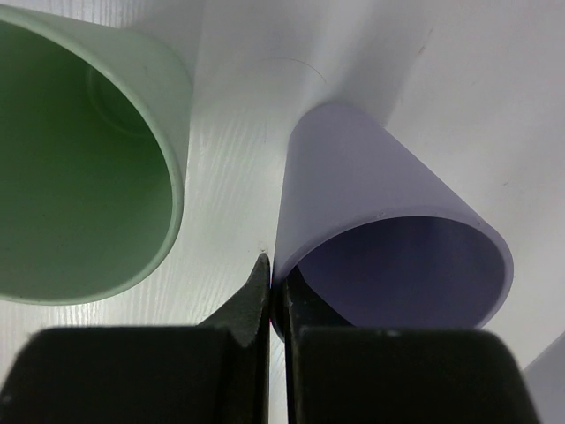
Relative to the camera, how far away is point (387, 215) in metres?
0.099

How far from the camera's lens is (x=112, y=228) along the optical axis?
0.139 m

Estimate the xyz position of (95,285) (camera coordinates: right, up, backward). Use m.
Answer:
(-0.062, -0.024, -0.115)

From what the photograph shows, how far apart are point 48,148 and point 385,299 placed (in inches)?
6.70

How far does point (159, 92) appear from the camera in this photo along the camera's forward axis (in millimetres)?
104

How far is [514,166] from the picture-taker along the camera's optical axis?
0.250m

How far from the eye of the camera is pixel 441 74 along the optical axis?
0.691 feet

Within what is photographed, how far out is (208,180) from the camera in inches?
9.17

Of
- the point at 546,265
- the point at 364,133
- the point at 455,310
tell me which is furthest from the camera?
the point at 546,265

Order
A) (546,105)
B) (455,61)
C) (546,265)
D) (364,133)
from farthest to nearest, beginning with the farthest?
(546,265) → (546,105) → (455,61) → (364,133)

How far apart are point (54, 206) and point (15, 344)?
235 mm

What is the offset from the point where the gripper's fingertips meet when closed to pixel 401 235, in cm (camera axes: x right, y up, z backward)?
(6.3, 0.9, -2.4)

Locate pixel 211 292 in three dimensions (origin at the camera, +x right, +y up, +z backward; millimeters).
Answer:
(-57, -66, -285)

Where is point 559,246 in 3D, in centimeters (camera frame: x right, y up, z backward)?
(24.3, -3.0, -29.7)

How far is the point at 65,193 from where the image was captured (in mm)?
150

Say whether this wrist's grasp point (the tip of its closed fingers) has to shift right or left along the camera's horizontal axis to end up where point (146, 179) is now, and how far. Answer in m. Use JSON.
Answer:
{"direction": "left", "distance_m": 0.066}

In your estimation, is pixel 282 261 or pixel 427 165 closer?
pixel 282 261

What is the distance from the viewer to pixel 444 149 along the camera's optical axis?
23.7cm

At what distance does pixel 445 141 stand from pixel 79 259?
0.226 m

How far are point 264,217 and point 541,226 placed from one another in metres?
0.230

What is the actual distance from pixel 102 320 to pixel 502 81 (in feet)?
1.139

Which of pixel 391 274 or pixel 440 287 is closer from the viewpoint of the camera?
pixel 440 287

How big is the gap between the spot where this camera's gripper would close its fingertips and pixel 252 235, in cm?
11.2

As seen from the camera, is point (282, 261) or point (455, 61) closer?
point (282, 261)

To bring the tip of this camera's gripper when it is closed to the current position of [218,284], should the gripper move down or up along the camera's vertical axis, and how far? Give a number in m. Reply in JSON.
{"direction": "down", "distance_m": 0.038}

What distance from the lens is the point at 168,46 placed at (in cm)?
18.8
